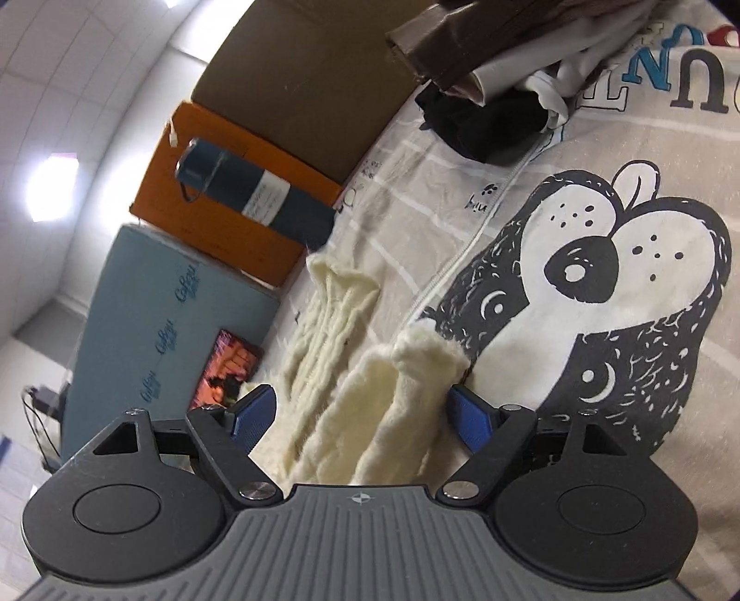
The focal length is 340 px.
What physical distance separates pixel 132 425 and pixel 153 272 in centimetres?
43.4

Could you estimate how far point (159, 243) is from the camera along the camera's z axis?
41.6 cm

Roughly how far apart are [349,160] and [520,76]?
359 millimetres

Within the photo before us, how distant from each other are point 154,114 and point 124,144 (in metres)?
0.431

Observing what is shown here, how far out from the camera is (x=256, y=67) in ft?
1.091

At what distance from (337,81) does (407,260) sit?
29.7 cm

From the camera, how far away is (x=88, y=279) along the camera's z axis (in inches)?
113.36

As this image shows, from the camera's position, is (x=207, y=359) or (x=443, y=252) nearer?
(x=443, y=252)

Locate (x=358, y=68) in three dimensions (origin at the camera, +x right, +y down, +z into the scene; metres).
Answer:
(-0.012, -0.313, 0.359)

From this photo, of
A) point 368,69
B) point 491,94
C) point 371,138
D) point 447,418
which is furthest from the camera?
point 371,138

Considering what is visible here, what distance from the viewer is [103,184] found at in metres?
2.584

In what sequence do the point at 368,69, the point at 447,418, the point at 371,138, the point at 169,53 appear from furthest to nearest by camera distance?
the point at 169,53
the point at 371,138
the point at 368,69
the point at 447,418

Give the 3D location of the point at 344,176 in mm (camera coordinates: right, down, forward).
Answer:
(-34, -205, 488)

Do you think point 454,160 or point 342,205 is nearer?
point 454,160

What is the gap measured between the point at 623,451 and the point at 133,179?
3.828 m

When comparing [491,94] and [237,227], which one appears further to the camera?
[237,227]

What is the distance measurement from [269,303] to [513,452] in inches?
18.80

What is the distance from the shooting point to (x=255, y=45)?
11.97 inches

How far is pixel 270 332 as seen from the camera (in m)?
0.489

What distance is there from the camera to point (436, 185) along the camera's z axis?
0.258 m

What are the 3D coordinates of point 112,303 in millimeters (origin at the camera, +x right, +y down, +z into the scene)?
(-372, -13, 402)

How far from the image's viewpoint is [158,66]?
2.240 metres

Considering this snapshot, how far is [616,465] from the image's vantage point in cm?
5.5
